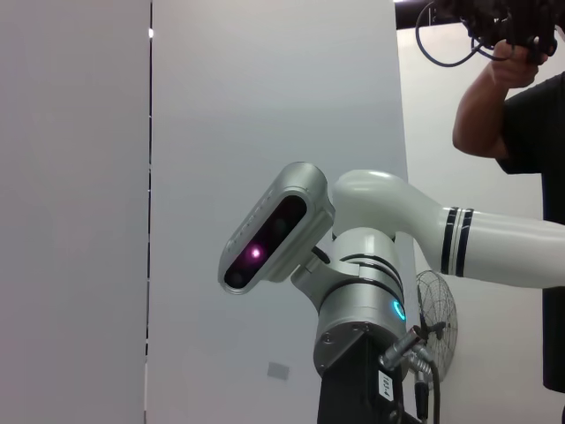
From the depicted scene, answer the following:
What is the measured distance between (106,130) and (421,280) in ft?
7.412

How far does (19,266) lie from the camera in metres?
0.597

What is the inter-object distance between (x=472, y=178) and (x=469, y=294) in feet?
1.892

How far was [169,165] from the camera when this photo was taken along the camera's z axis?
0.902 metres

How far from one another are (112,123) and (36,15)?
0.193m

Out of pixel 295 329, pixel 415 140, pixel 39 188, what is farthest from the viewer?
pixel 415 140

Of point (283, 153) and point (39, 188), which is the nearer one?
point (39, 188)

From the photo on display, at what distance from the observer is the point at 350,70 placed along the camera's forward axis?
0.863m

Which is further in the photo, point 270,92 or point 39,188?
point 270,92

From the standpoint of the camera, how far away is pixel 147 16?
975 millimetres

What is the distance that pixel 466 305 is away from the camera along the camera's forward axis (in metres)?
2.679

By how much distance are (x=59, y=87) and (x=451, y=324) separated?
7.921 ft

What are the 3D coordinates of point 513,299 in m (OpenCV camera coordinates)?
(1.121, 0.404, 2.574)

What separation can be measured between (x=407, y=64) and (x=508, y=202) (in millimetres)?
906

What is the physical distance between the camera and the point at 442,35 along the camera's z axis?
2.873m

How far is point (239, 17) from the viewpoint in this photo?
938 millimetres

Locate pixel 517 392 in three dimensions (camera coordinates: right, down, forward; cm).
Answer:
(112.0, 83.2, 252.6)

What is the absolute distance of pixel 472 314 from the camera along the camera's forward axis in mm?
2662

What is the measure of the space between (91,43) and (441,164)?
228.8 centimetres

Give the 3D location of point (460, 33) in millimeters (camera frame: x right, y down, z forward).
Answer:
(965, -952, 2855)

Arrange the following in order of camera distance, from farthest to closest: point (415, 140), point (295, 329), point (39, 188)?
1. point (415, 140)
2. point (295, 329)
3. point (39, 188)

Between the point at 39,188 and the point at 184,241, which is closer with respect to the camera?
the point at 39,188

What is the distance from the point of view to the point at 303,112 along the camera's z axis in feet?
2.845
